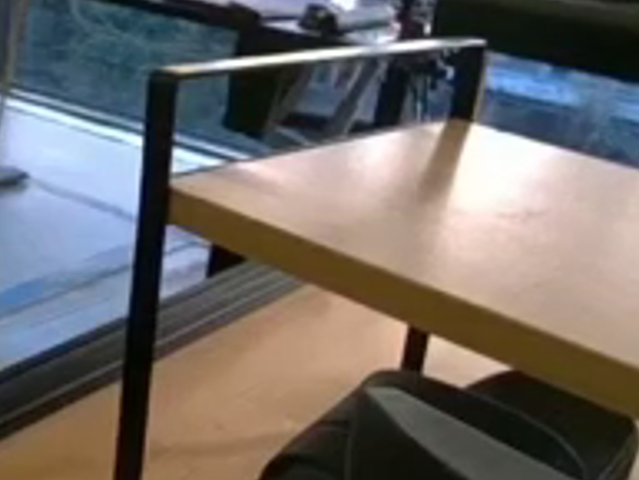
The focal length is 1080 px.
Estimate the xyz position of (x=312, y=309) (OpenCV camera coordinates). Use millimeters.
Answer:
(-7, 41, 649)

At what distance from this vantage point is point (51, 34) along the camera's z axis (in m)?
3.984

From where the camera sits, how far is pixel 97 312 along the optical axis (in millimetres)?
2623

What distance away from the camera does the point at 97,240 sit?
3.080 m

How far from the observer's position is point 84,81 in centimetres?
399.2

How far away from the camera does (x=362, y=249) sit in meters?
0.386

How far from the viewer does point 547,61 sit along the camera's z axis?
1.154 m

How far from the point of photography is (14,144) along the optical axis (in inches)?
148.61

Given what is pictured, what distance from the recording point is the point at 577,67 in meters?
1.140

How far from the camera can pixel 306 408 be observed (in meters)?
0.529

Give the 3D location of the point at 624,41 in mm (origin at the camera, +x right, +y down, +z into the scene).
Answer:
(275, -187, 1108)

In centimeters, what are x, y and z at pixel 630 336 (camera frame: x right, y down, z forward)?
(9.0, 2.9, 35.5)
